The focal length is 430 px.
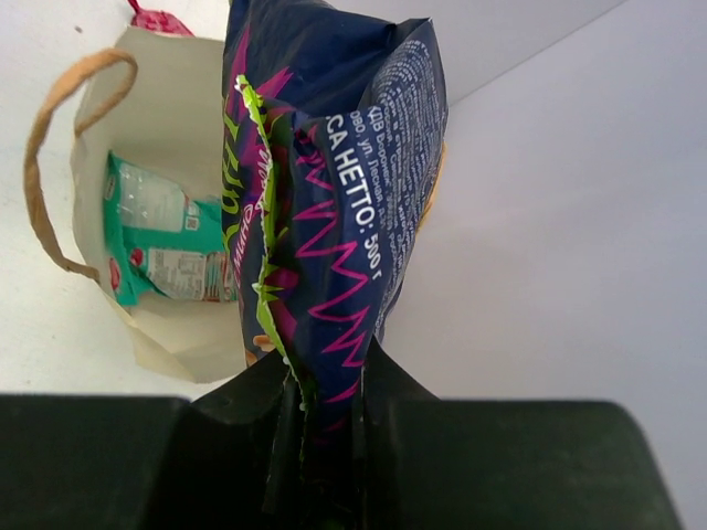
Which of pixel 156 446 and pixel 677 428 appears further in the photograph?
pixel 677 428

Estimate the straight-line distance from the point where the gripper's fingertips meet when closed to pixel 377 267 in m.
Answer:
0.070

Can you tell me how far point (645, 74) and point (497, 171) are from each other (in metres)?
0.165

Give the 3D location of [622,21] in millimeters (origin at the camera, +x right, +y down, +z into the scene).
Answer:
(280, -261, 446)

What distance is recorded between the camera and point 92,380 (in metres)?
0.420

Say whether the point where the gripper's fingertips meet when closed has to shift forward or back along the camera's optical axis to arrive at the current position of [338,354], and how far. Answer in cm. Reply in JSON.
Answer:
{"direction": "back", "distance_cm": 6.6}

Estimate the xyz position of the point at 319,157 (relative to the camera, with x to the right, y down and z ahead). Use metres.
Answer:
(-0.006, -0.021, 0.080)

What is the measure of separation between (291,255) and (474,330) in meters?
0.374

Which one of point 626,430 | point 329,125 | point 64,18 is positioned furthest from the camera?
point 64,18

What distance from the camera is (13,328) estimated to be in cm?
39.3

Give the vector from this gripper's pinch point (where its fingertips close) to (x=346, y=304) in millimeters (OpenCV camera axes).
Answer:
(5, -10, -69)

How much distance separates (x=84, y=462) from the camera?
0.101 feet

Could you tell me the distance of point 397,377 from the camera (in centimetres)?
8.8

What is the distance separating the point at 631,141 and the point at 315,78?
1.222 feet

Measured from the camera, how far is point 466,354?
424mm

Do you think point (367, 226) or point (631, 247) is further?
point (631, 247)

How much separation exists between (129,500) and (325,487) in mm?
70

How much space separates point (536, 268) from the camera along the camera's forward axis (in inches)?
15.76

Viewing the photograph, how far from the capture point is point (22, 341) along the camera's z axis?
39.5 centimetres

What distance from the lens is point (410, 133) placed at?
0.096 meters

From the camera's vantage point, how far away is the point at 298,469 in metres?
0.089

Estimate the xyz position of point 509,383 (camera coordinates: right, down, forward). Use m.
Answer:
(0.134, 0.096, 0.371)

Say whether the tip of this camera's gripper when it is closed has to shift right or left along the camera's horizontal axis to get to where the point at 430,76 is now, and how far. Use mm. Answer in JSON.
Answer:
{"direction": "right", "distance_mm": 26}

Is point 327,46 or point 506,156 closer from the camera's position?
point 327,46

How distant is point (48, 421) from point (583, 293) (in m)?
0.380

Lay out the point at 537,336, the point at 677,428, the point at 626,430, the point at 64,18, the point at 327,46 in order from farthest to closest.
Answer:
the point at 64,18, the point at 537,336, the point at 677,428, the point at 327,46, the point at 626,430

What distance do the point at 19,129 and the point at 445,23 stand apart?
0.498 metres
